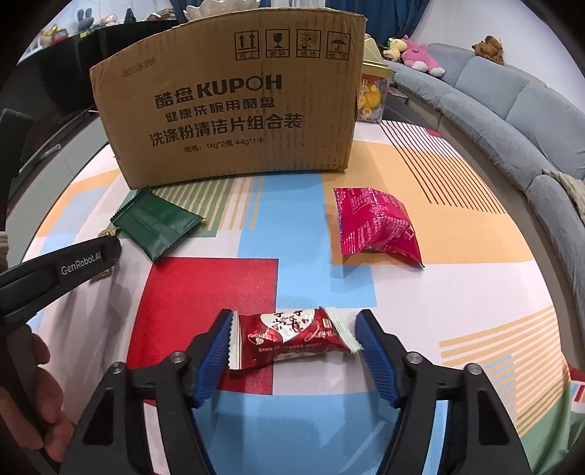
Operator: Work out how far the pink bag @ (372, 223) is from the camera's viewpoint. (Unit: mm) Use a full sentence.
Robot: Looking through the camera, the pink bag @ (372, 223) is about 127 millimetres away.
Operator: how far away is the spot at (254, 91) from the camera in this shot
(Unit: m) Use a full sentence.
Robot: Looking through the camera, the spot at (254, 91) is about 0.136 metres away.
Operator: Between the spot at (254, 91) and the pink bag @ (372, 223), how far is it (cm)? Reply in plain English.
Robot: Straight-line distance, the pink bag @ (372, 223) to the spot at (254, 91): 12.9 centimetres.
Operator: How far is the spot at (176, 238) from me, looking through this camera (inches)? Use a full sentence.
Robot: The spot at (176, 238) appears at a camera distance of 6.0 inches.
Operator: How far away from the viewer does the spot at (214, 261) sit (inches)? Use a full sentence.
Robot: The camera is separated from the spot at (214, 261) by 5.8 inches.
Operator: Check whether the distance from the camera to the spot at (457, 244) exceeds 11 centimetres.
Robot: Yes
